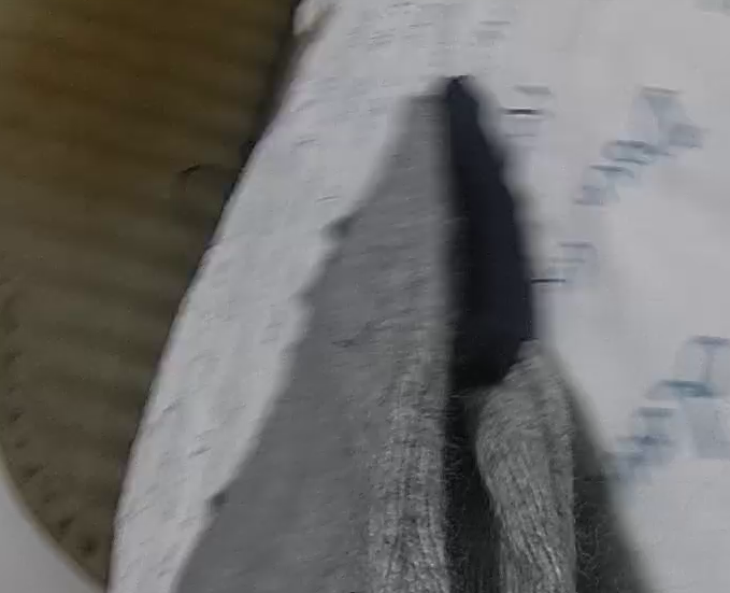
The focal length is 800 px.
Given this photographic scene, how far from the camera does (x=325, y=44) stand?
26.13 inches

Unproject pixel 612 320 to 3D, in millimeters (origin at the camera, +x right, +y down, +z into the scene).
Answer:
(48, 4, 153)

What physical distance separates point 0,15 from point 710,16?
135.4 cm

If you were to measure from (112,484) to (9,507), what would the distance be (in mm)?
179

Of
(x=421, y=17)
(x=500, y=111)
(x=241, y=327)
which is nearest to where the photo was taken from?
(x=500, y=111)

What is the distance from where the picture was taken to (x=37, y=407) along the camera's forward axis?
1.15 metres

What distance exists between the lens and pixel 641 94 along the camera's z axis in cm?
16.8

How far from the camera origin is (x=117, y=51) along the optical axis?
50.37 inches

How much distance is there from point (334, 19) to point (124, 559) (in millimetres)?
649

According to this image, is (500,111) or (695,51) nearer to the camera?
(695,51)

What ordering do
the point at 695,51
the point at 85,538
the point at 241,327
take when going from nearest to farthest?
the point at 695,51, the point at 241,327, the point at 85,538

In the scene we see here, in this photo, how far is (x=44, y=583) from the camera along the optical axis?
113.4 centimetres

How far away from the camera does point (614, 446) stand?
135 mm

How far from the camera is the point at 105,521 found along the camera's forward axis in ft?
3.77

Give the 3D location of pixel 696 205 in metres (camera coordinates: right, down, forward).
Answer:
(0.059, -0.018, 0.136)

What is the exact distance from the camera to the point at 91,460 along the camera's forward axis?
1.16m

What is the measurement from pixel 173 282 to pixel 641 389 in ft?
3.82

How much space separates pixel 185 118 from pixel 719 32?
4.058 ft

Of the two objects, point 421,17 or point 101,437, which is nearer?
point 421,17

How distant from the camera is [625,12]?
0.616ft

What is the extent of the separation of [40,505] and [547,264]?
1.13 metres

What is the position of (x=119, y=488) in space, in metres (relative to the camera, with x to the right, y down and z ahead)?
(-0.379, 0.285, 1.166)

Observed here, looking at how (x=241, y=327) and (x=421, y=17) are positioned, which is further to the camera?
(x=241, y=327)
